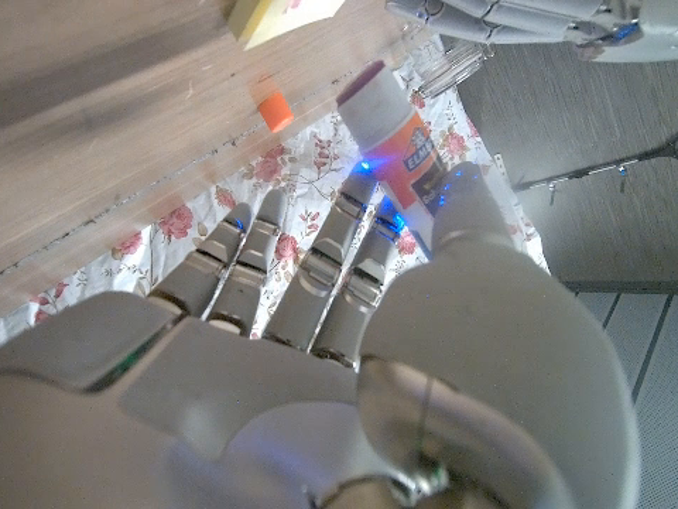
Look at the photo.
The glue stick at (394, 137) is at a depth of 12.4 cm.
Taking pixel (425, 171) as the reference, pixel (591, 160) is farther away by 152.4 cm.
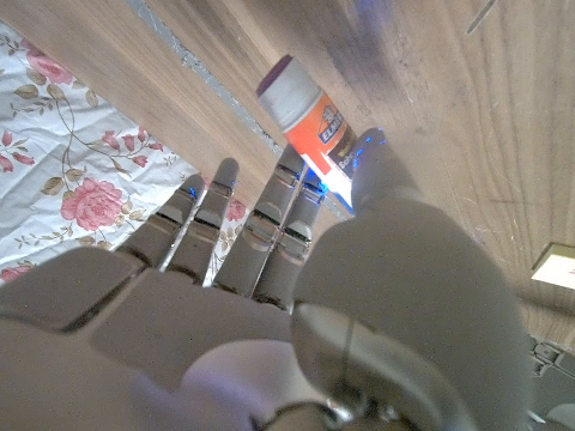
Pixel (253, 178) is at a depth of 42.4 cm.
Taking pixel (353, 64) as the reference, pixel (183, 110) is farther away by 14.2 cm.
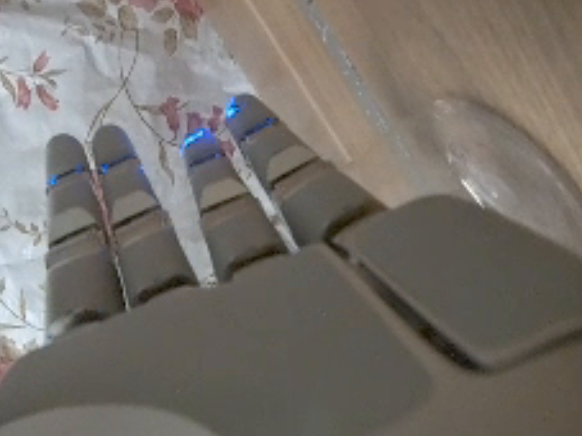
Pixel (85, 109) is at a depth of 47.5 cm.
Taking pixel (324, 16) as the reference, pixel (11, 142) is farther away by 17.8 cm.
